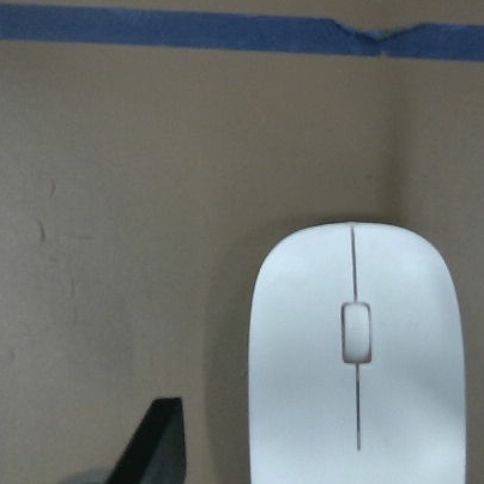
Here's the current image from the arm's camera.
(1) The mouse is how far from the camera, in metres? Round it. Digits only.
Solution: 0.14
